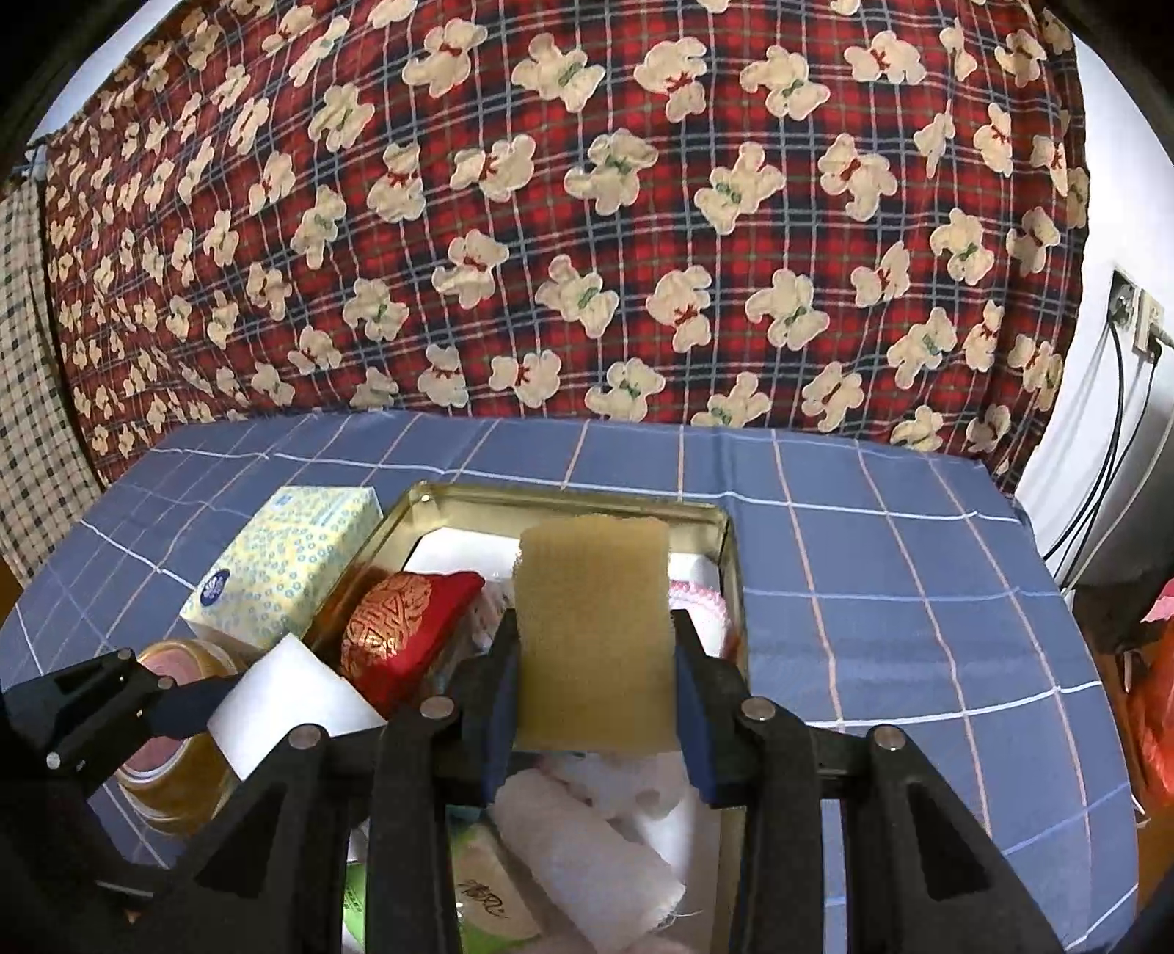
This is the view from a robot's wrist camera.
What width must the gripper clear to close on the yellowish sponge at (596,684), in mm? 37
